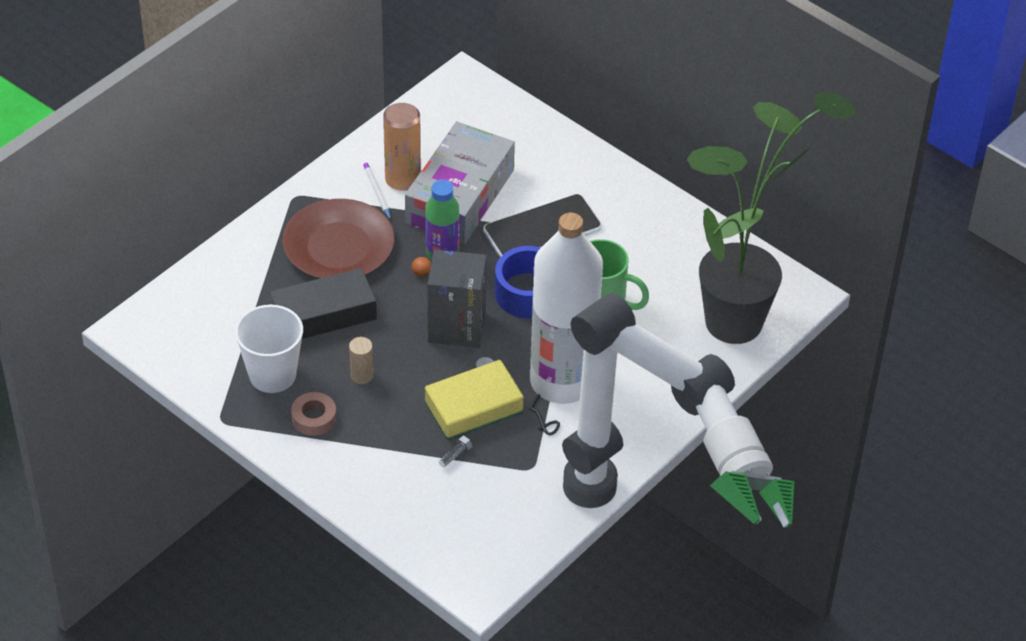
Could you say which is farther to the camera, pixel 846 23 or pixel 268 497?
pixel 268 497

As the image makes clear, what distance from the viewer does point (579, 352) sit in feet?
10.667

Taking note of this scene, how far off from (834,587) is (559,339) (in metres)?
1.117

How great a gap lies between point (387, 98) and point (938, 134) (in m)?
1.107

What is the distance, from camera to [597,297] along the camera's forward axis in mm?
3198

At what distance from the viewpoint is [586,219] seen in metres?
3.539

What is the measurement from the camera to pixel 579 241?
3133 mm

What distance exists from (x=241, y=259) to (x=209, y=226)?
1.188 ft

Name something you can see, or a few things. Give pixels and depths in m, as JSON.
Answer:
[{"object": "box", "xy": [329, 302], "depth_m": 3.383}]

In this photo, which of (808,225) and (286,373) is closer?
(286,373)

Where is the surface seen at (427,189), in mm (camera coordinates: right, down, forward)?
(-121, -186, 3500)

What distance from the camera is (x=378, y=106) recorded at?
13.230ft

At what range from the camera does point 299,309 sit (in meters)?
3.373

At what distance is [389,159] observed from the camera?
3.538 meters

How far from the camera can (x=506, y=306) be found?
342.1 cm

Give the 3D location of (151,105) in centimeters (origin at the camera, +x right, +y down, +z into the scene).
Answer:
(-52.1, -31.0, 355.1)

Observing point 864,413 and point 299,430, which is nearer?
point 299,430

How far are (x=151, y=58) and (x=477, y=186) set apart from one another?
0.495 meters
